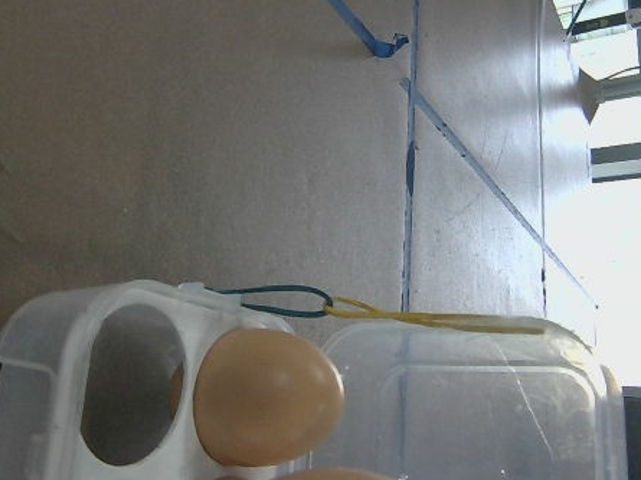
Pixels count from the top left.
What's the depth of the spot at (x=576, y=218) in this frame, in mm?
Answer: Around 1031 mm
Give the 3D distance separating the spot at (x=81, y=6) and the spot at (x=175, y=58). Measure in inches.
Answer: Around 1.8 in
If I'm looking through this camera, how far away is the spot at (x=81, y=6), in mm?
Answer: Around 211 mm
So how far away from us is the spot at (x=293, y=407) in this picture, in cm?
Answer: Around 20.0 cm
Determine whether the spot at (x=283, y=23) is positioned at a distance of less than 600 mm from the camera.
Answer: Yep
